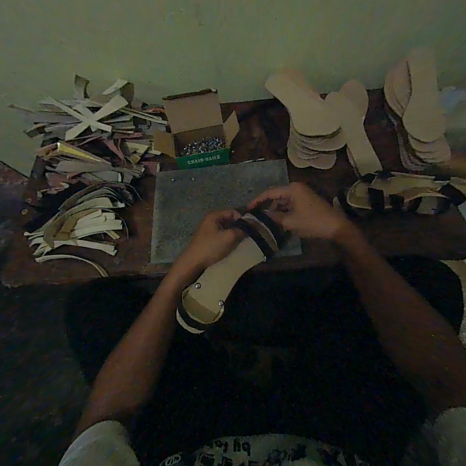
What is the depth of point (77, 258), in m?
0.435
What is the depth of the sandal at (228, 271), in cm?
34.7
